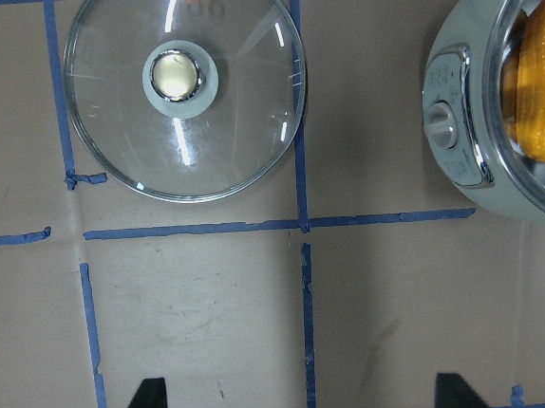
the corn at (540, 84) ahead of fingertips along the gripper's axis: 8.7 inches
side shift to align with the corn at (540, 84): 8.6 inches right
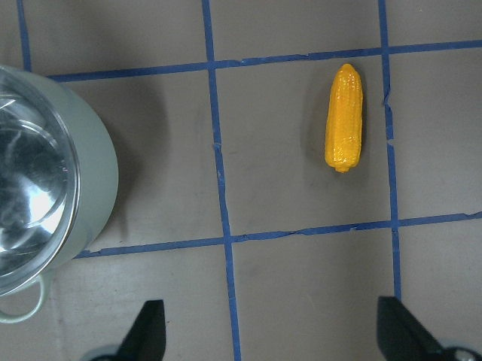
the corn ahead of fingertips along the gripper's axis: 11.4 inches
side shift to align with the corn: 4.5 inches right
